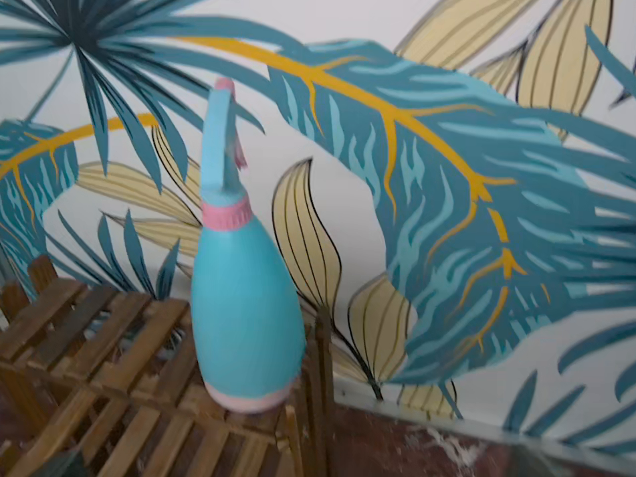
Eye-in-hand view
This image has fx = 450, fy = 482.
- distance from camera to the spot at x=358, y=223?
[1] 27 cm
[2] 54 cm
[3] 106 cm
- [2] 54 cm
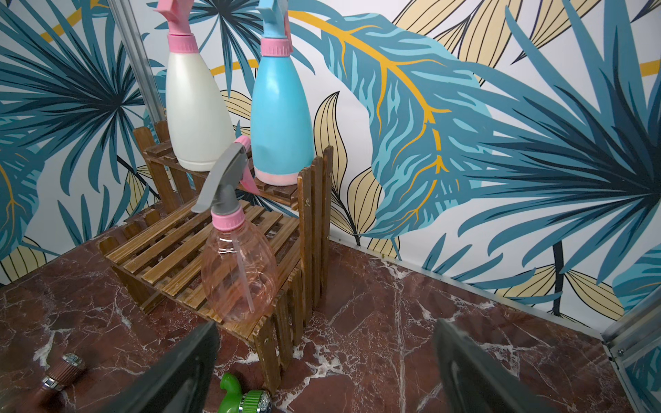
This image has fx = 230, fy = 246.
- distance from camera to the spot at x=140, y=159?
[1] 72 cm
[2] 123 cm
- [1] 72 cm
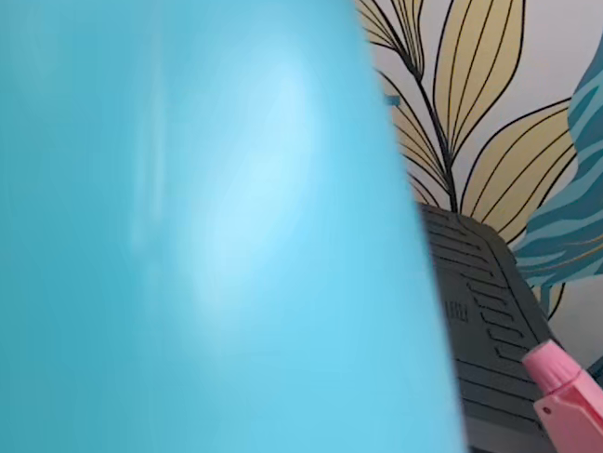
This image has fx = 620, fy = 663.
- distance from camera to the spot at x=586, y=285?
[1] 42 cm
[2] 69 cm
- [2] 69 cm
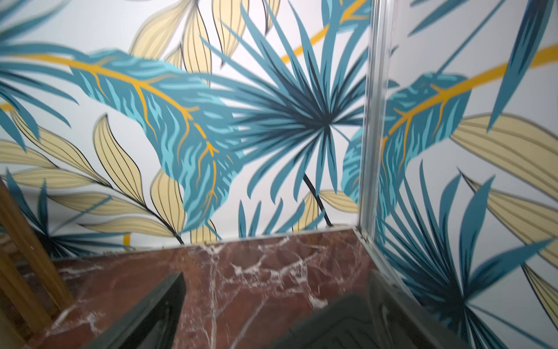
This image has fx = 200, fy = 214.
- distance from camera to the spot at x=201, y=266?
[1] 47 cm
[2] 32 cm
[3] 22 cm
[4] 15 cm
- [1] 47 cm
